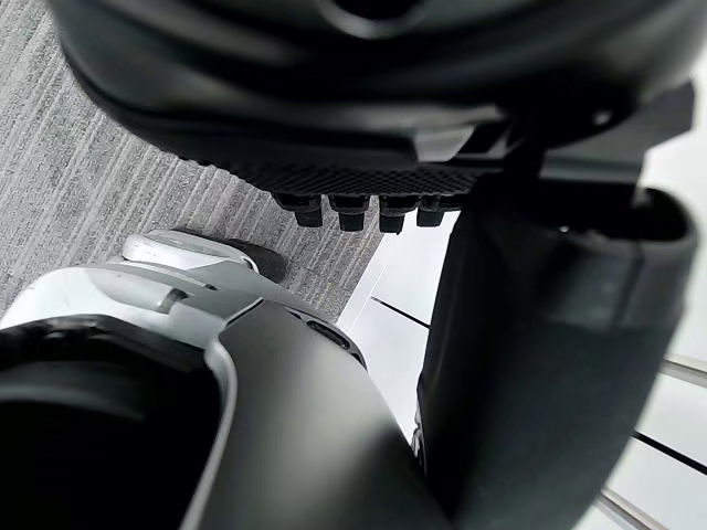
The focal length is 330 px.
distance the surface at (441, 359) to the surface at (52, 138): 69 cm
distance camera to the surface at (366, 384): 11 cm
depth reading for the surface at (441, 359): 7 cm
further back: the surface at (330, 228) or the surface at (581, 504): the surface at (330, 228)
